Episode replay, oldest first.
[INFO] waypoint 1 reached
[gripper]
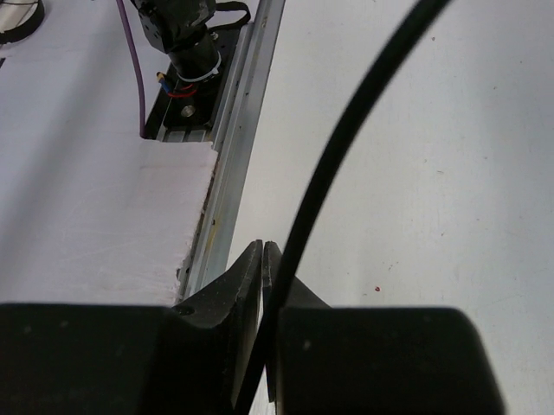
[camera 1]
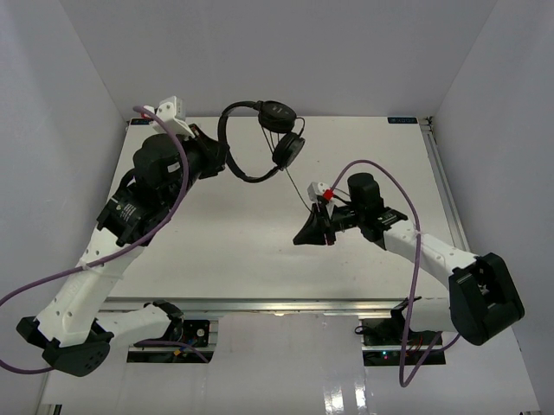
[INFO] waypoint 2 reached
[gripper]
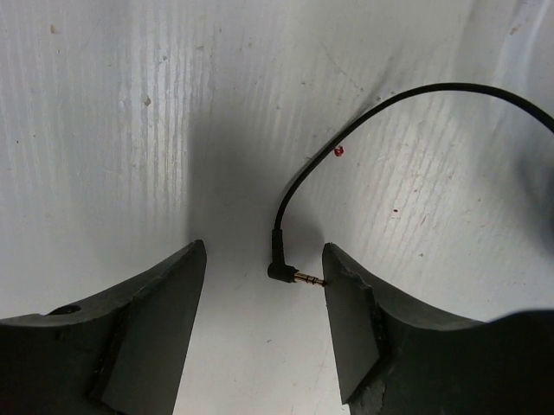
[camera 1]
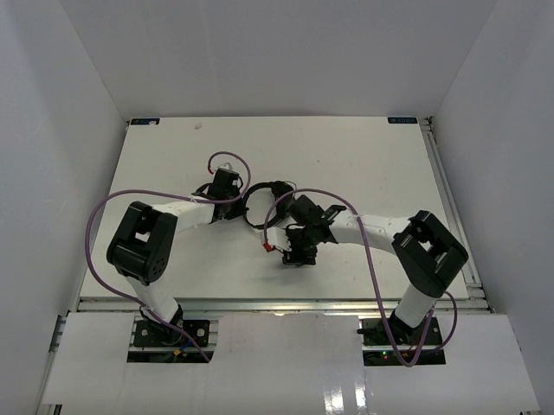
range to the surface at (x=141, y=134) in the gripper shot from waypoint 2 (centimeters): 13.0
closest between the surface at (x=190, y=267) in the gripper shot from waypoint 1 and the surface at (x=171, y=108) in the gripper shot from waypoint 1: surface at (x=190, y=267) in the gripper shot from waypoint 1
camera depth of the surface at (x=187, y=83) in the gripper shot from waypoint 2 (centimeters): 12.4
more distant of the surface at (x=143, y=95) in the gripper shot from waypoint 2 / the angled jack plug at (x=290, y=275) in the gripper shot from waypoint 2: angled jack plug at (x=290, y=275) in the gripper shot from waypoint 2
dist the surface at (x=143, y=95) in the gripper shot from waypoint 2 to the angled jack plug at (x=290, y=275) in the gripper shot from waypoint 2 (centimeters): 9.5
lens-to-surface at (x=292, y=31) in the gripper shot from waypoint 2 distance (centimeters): 12.0
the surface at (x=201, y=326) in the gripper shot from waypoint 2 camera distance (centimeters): 16.6
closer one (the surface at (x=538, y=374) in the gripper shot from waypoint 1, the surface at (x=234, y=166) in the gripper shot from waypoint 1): surface at (x=538, y=374) in the gripper shot from waypoint 1
